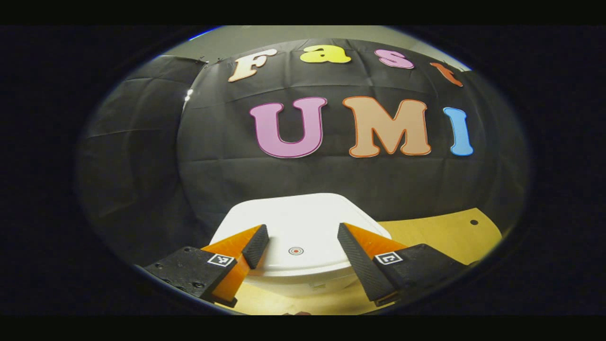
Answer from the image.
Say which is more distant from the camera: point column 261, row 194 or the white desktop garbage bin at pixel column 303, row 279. point column 261, row 194
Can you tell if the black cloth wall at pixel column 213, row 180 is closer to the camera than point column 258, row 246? nope
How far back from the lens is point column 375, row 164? approximately 49.6 cm
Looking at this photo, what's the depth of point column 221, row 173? approximately 60.6 cm
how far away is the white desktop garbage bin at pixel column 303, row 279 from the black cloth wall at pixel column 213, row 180 approximately 67.1 cm
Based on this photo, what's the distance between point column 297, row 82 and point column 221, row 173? approximately 55.1 cm
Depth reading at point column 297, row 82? approximately 49.6 cm
